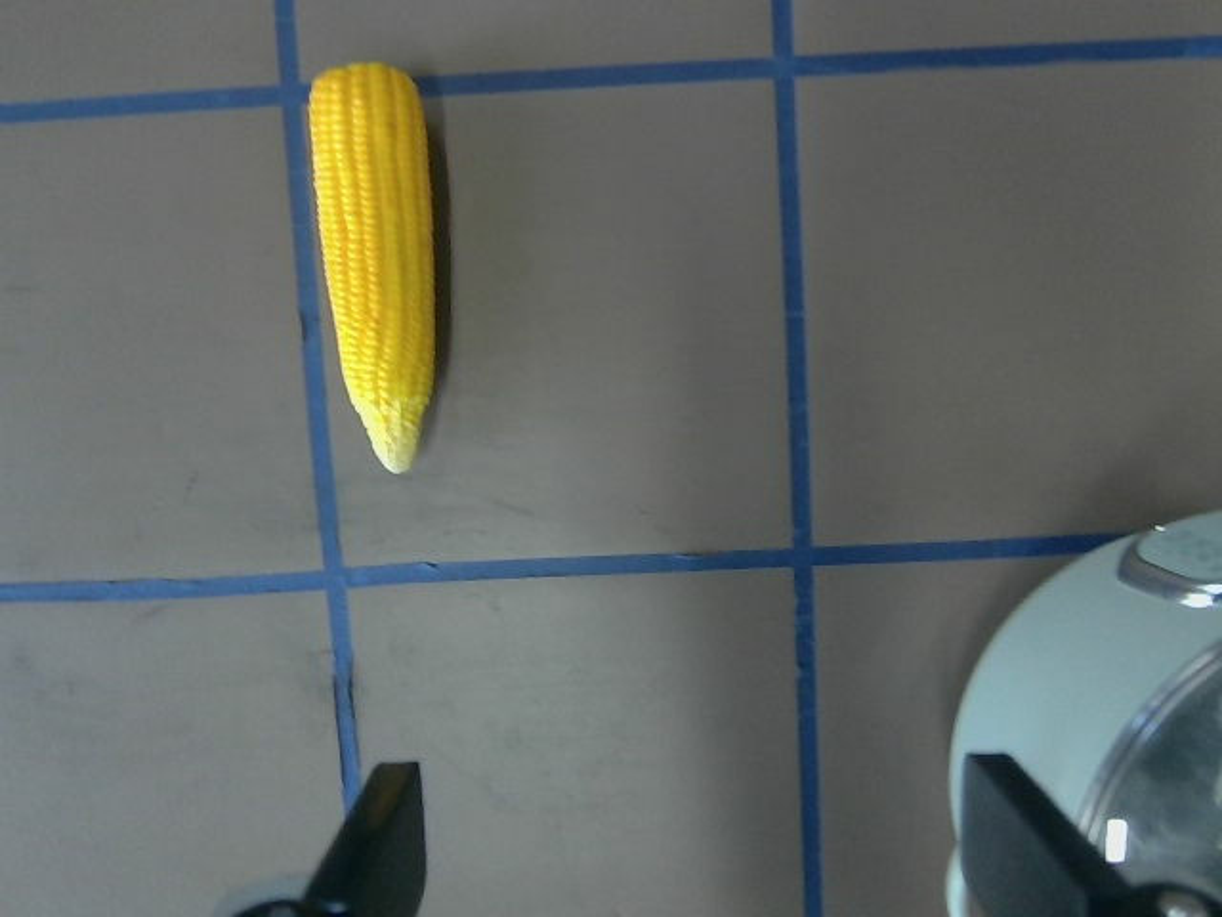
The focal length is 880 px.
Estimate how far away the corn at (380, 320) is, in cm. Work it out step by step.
Real size ≈ 18.4 cm
Edge pixels: (363, 63), (391, 471)
Apparent size = √((391 − 363)² + (471 − 63)²) = 409 px
Depth = focal length × real size / apparent size = 880 × 18.4 / 409 = 39.6 cm
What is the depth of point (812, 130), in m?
0.427
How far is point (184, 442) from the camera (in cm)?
44.8
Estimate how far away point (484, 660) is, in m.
0.457
